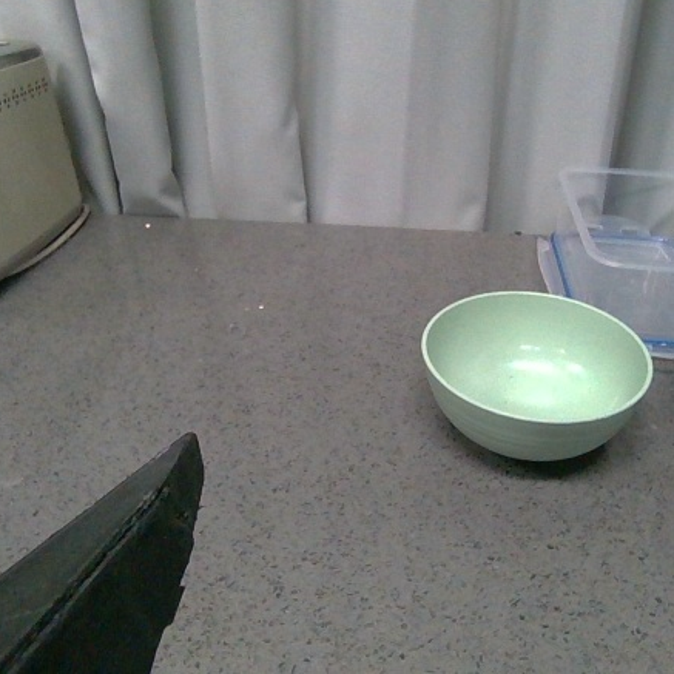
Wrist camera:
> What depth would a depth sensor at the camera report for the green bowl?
42.4 cm
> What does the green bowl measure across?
12.8 cm
